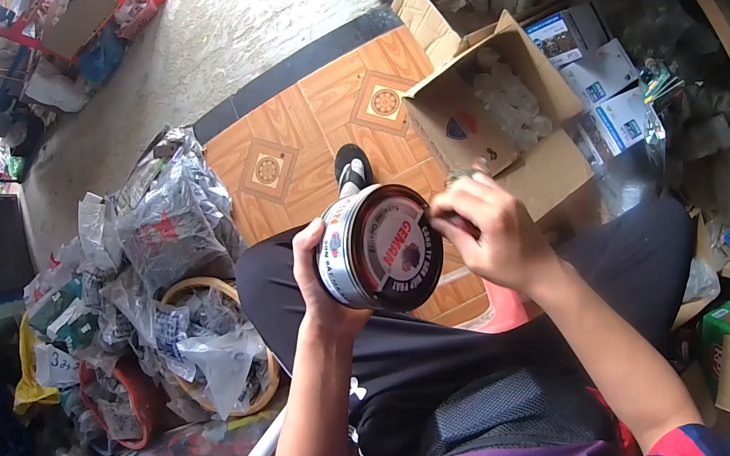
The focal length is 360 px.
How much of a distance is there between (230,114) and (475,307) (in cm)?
92.9

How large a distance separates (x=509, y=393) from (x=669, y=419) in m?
0.185

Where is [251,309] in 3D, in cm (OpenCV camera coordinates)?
(-16.3, 11.4, 48.5)

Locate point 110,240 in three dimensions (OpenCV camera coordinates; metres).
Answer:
(-0.766, 0.041, 0.880)

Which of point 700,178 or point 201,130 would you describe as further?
point 201,130

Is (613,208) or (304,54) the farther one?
(304,54)

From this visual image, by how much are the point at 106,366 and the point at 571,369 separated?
137.7 cm

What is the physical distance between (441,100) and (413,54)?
1.123ft

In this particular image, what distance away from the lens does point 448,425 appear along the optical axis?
0.353 m

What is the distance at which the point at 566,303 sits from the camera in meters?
0.274

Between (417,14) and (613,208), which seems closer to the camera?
(613,208)

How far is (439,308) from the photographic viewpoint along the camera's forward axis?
95.5 cm

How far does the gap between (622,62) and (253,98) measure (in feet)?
3.300

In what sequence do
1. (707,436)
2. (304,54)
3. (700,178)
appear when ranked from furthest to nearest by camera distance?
(304,54) > (700,178) > (707,436)

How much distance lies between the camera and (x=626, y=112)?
543 millimetres

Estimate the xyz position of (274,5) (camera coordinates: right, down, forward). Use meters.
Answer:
(-0.346, -0.775, 1.072)

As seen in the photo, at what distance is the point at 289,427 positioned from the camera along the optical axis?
0.337 m

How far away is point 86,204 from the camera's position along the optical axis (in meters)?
0.825

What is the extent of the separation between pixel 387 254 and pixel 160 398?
1.330 m

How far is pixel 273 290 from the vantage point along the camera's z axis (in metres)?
0.470

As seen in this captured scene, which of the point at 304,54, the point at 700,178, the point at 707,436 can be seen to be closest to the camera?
the point at 707,436

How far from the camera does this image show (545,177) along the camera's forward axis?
654 mm

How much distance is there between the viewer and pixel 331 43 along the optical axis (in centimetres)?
98.6
